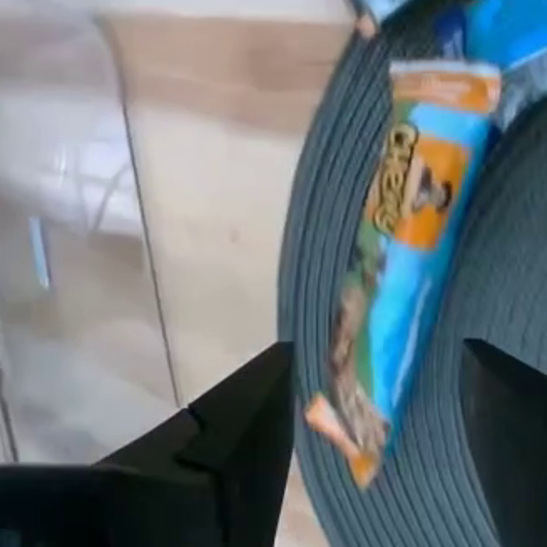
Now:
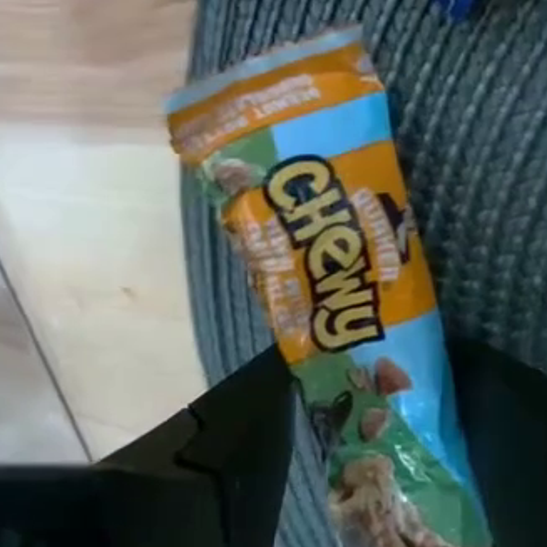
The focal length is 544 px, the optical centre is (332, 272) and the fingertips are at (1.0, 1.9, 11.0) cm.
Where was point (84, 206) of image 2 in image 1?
[218, 174]
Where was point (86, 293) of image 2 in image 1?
[200, 233]
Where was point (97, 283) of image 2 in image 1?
[211, 227]
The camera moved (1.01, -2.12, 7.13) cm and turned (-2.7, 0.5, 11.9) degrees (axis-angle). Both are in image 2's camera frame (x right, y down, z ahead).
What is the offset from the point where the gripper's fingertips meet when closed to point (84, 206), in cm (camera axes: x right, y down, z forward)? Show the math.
Same point in image 1: (218, 174)
Lens distortion: small
With the camera's turn undone = (218, 174) rotated by (2.7, -0.5, -11.9) degrees = (191, 174)
Parallax in x = 191 - 84 = 107 px
Pixels from centre = 191 - 332 = -141 px
Depth = (focal length × move right - pixels from centre × move ahead) / parallax = (544 × 1.01 - (-141) × 7.13) / 107 = (549.44 - (-1005.33)) / 107 = 1554.77 / 107 = 14.5 cm
Right of the camera = (x - centre x) × depth / focal length = (84 - 332) × 14.5 / 544 = -6.6 cm
Down from the camera = (y - centre y) × depth / focal length = (206 - 272) × 14.5 / 544 = -1.8 cm
Offset = (right, down, depth) - fingertips = (-6.6, -1.8, 14.5) - (1.0, 1.9, 11.0) = (-7.6, -3.7, 3.5) cm
Between the fingers? no
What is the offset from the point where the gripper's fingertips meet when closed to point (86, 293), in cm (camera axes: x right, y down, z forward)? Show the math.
Same point in image 1: (200, 233)
Lens distortion: small
With the camera's turn undone = (200, 233) rotated by (2.7, -0.5, -11.9) degrees = (187, 236)
Parallax in x = 187 - 86 = 101 px
Pixels from centre = 187 - 332 = -145 px
Depth = (focal length × move right - pixels from centre × move ahead) / parallax = (544 × 1.01 - (-145) × 7.13) / 101 = (549.44 - (-1033.85)) / 101 = 1583.29 / 101 = 15.7 cm
Right of the camera = (x - centre x) × depth / focal length = (86 - 332) × 15.7 / 544 = -7.1 cm
Down from the camera = (y - centre y) × depth / focal length = (293 - 272) × 15.7 / 544 = 0.6 cm
Offset = (right, down, depth) - fingertips = (-7.1, 0.6, 15.7) - (1.0, 1.9, 11.0) = (-8.1, -1.3, 4.7) cm
Between the fingers? no
